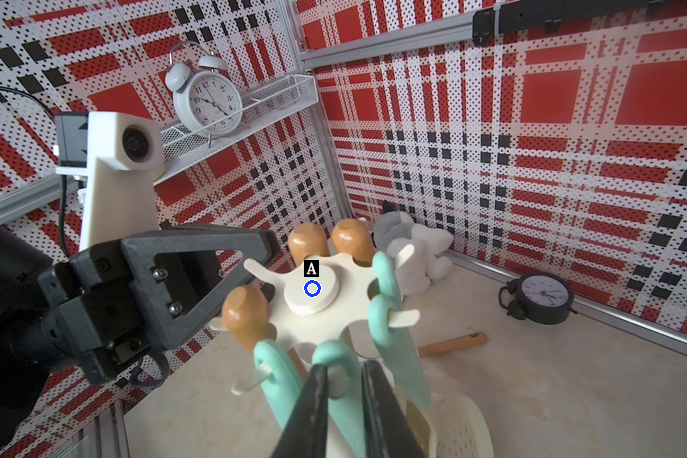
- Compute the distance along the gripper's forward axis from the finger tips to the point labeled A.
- Around 45 mm forward.
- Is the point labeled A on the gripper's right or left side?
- Looks like left.
